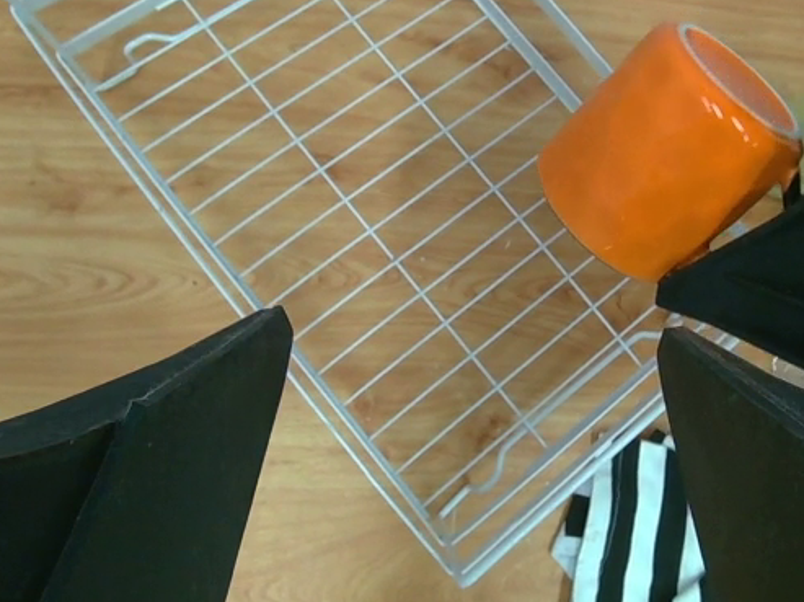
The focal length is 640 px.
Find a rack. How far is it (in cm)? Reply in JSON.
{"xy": [351, 234], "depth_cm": 46.6}
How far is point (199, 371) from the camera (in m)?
0.105
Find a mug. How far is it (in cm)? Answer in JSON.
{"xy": [669, 152], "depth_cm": 24.9}
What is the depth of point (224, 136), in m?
0.466
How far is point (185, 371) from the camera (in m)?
0.104
